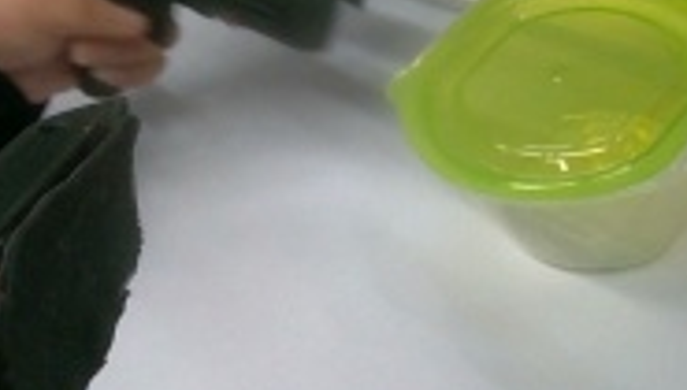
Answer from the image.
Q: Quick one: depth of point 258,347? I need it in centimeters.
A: 31.1 centimeters.
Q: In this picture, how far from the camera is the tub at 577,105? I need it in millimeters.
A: 240 millimeters.
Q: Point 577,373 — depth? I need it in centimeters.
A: 25.2 centimeters.
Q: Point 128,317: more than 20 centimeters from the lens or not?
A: Yes.
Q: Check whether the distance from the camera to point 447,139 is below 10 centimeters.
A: No.
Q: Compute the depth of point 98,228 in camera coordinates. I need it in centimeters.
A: 8.6 centimeters.
